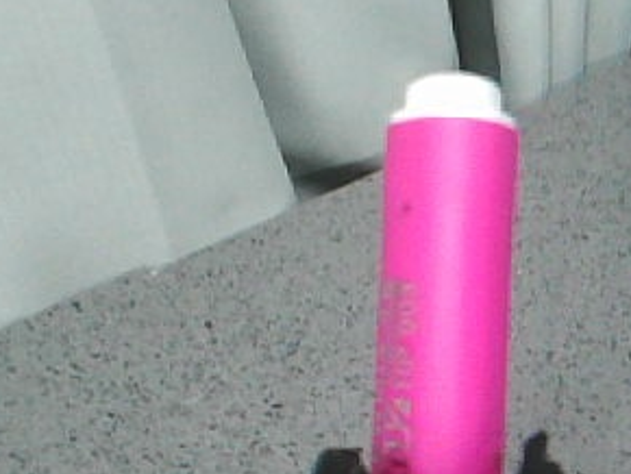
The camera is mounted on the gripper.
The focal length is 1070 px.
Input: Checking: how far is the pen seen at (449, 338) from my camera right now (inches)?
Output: 3.9 inches.
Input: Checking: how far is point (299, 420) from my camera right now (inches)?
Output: 13.2 inches.
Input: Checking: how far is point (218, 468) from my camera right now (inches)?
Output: 12.8 inches.
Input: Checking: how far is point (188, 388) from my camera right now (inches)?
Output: 13.8 inches.
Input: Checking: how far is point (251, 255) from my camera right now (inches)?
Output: 15.5 inches.
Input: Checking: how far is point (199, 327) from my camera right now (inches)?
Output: 14.5 inches.
